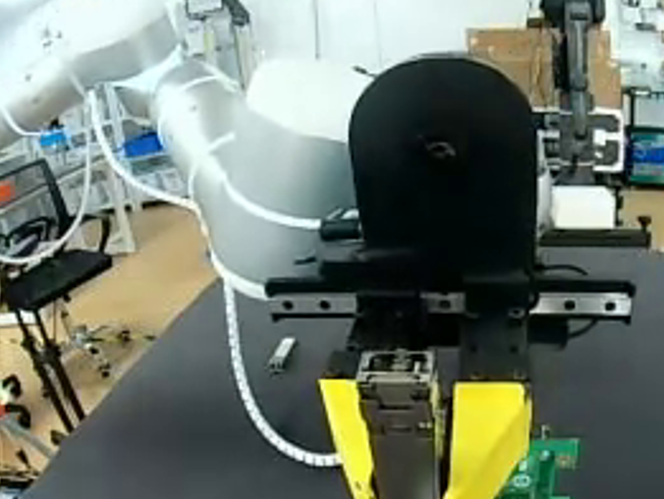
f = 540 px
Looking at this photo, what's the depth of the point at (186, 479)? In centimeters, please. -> Around 40.5 centimeters
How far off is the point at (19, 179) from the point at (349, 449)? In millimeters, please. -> Around 2890 millimeters
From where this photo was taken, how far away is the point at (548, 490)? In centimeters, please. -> Around 18.4 centimeters
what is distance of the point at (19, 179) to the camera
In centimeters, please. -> Around 245.2 centimeters
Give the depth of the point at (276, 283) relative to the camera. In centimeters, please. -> Around 20.7 centimeters
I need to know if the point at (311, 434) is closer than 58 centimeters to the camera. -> Yep
